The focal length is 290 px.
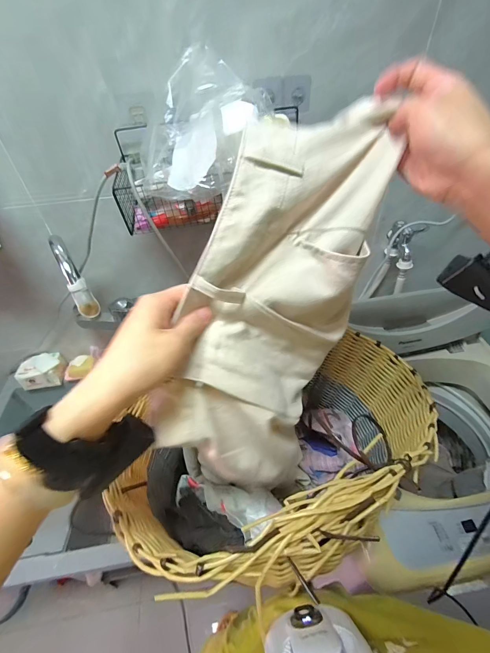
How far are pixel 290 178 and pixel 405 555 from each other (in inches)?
25.57

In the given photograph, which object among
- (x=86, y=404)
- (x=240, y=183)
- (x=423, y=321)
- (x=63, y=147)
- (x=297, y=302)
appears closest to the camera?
(x=86, y=404)

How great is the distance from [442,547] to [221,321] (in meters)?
0.60

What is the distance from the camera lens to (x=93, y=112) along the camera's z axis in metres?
0.52

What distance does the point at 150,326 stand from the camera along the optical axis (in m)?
0.23

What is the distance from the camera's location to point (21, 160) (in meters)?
0.56

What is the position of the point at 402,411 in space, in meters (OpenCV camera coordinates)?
(0.249, 0.134, 0.465)

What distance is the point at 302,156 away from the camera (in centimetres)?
24.9

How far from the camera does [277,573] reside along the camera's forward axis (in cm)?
31.6

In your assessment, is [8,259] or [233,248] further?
[8,259]

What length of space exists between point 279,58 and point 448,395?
0.92 m

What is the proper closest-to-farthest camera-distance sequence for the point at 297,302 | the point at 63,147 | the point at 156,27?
the point at 297,302 → the point at 156,27 → the point at 63,147

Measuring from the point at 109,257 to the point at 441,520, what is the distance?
0.89 m

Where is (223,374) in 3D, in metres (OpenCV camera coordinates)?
(-0.021, 0.046, 0.281)

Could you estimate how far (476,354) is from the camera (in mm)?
785

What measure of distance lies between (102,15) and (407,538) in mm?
1008

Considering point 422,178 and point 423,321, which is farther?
point 423,321

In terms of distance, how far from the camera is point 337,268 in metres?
0.27

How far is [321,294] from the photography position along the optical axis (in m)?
0.28

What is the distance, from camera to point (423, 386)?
0.44 metres

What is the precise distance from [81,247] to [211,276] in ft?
1.80

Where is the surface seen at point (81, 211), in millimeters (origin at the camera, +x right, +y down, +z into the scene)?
(-348, -246, 624)
